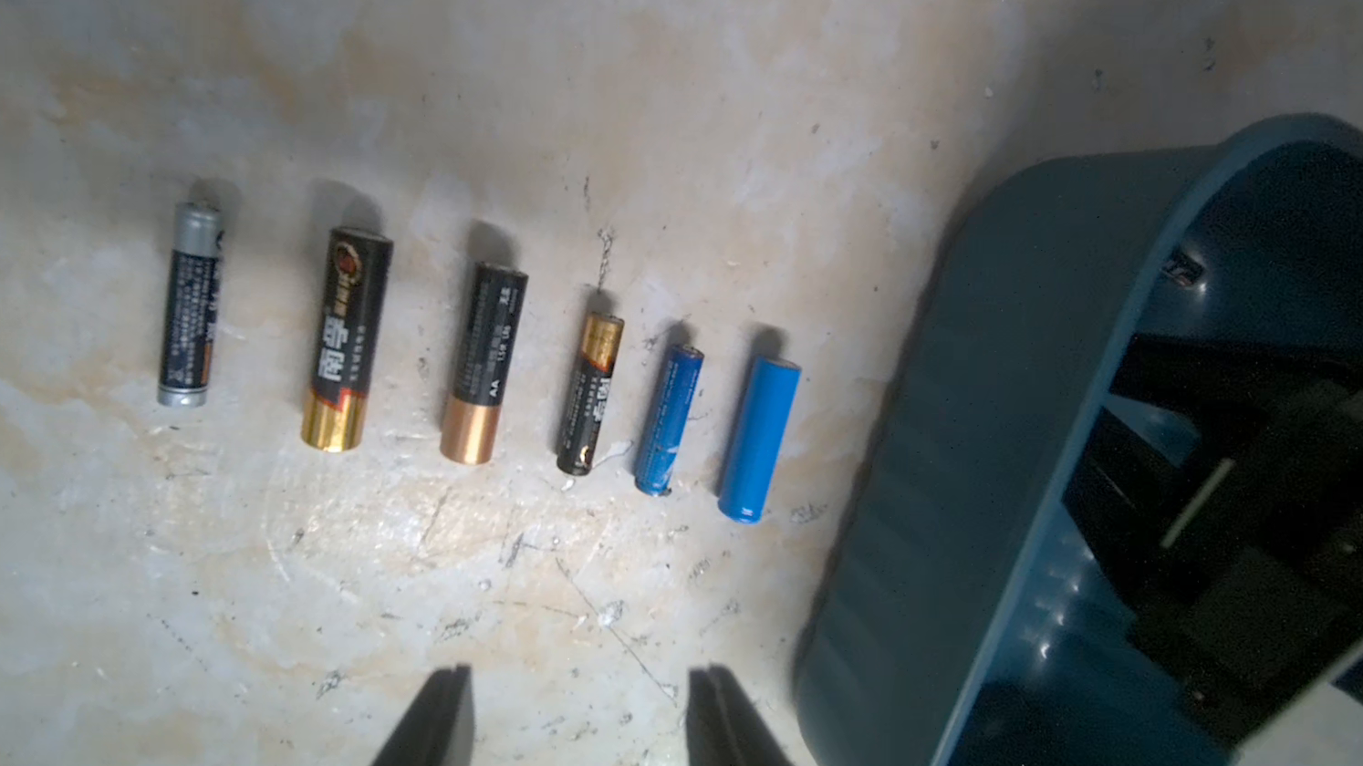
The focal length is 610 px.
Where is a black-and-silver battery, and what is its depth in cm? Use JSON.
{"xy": [194, 274], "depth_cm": 13.1}
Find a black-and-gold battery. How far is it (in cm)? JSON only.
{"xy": [358, 266], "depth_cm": 13.6}
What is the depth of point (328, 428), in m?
0.14
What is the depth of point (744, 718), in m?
0.08
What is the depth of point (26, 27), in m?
0.12
